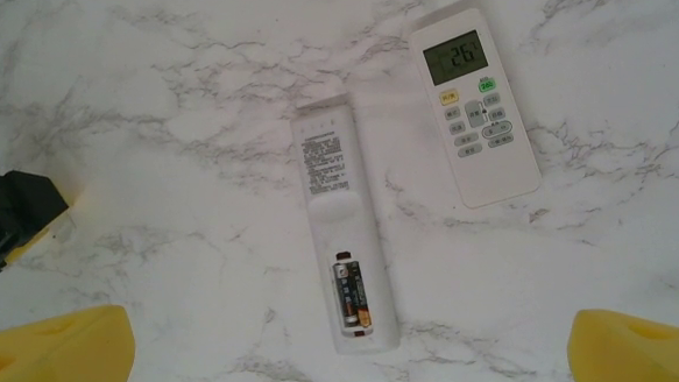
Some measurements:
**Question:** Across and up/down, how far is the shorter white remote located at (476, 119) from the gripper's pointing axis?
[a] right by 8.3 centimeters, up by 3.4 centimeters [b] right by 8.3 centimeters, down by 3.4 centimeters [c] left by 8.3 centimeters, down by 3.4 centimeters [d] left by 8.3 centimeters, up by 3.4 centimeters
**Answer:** [b] right by 8.3 centimeters, down by 3.4 centimeters

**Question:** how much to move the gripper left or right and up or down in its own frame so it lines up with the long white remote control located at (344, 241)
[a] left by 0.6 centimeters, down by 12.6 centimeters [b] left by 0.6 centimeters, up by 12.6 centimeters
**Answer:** [a] left by 0.6 centimeters, down by 12.6 centimeters

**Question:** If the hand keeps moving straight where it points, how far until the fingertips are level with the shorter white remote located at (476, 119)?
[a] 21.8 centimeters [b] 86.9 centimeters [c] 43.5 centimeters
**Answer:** [a] 21.8 centimeters

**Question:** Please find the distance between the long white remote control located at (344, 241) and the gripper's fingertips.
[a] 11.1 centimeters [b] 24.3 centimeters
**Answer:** [b] 24.3 centimeters

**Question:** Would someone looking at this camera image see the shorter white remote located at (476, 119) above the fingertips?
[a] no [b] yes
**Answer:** [b] yes

